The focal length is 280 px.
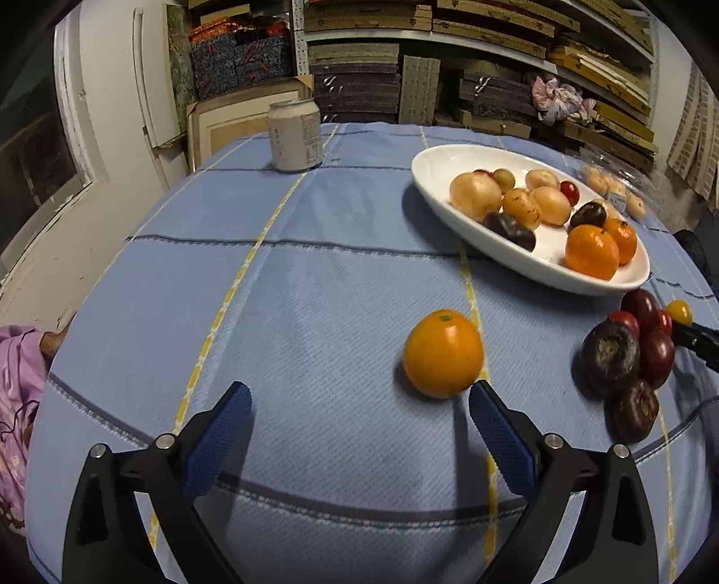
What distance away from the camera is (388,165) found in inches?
12.24

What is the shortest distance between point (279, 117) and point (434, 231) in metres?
0.217

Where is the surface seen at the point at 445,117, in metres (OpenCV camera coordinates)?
(0.419, -0.938, 1.097)

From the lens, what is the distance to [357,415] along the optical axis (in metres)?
0.122

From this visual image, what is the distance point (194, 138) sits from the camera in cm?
98.8

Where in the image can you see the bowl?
(430, 188)

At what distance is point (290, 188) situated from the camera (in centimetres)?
27.4

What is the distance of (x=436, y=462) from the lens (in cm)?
10.6

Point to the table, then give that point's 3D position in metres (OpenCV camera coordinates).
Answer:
(314, 278), at (-0.031, -0.018, 0.181)

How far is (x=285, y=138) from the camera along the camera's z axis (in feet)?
0.879

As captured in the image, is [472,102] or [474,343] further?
[472,102]

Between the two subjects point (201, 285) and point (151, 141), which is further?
point (151, 141)

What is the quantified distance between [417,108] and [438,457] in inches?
52.71

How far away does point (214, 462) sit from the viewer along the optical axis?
7.3 cm

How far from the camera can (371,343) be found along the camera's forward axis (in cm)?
14.8

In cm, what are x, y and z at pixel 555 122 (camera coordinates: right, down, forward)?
(88.8, -83.9, 81.8)

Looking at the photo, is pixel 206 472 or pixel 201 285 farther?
pixel 201 285

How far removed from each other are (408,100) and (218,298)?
4.162ft

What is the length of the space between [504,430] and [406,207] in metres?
0.209
